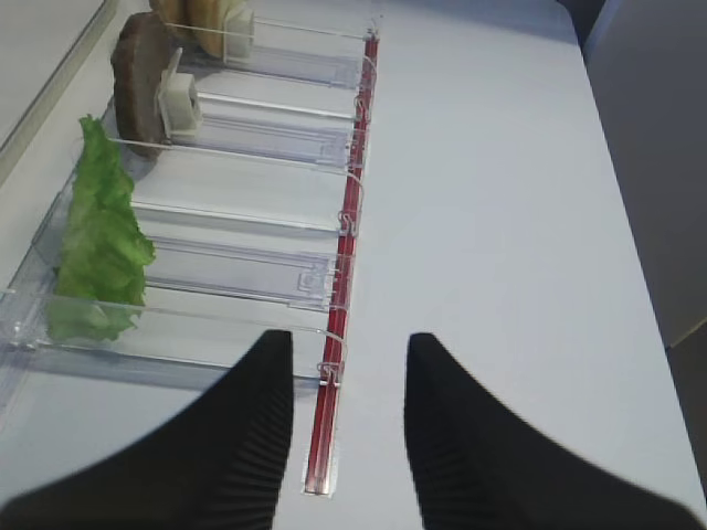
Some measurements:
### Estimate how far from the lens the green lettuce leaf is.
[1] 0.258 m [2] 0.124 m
[1] 0.258 m

